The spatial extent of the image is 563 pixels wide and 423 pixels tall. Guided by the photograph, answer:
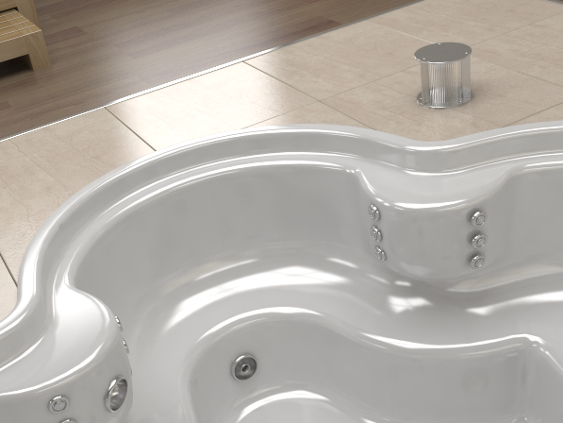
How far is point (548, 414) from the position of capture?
2.02m

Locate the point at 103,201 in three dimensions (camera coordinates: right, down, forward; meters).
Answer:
(-0.46, -0.03, 2.13)

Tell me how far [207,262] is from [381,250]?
52cm

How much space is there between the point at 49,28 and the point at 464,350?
7.67ft

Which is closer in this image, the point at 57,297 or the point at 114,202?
the point at 57,297

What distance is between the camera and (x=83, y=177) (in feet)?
7.25

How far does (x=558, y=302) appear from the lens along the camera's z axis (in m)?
2.12

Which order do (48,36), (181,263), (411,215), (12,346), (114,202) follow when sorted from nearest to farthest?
(12,346), (411,215), (114,202), (181,263), (48,36)

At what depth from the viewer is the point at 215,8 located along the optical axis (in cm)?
341

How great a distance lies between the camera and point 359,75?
8.42 feet

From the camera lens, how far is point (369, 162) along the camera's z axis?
2167 millimetres

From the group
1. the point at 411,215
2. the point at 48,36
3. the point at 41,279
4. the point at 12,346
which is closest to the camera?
the point at 12,346

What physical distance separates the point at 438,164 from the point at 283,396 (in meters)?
0.77

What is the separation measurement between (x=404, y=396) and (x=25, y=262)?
987 mm

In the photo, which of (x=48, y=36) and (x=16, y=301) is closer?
(x=16, y=301)

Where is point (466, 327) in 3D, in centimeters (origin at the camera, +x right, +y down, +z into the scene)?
(46, 29, 209)

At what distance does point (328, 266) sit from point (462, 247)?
446 millimetres

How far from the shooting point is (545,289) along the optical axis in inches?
84.6

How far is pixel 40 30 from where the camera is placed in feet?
9.85

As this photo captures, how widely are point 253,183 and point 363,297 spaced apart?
43cm

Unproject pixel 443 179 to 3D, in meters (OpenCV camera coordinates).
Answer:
(0.39, -0.08, 2.04)

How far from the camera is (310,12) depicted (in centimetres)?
318

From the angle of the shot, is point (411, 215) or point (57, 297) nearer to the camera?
point (57, 297)
